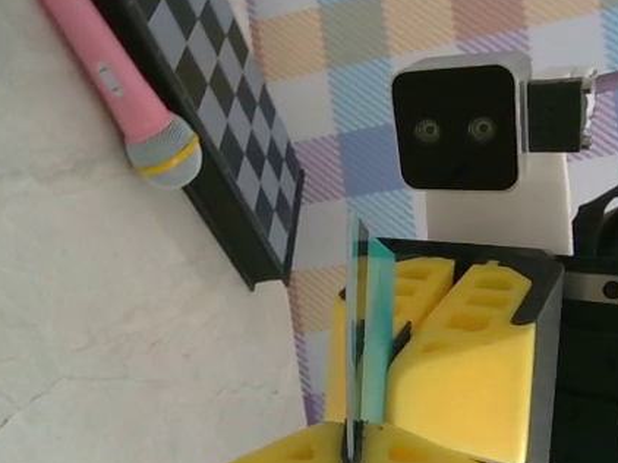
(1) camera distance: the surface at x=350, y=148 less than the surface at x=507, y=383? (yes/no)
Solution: No.
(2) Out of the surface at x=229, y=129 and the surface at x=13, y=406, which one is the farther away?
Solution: surface at x=229, y=129
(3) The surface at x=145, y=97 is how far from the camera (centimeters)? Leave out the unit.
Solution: 41.2
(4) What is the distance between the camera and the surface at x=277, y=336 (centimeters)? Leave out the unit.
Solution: 67.4
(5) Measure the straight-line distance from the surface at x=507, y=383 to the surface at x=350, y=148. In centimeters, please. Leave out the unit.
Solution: 66.7
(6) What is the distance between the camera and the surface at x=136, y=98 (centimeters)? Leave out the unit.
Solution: 40.9
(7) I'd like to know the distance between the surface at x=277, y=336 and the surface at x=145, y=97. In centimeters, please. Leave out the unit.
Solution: 34.9
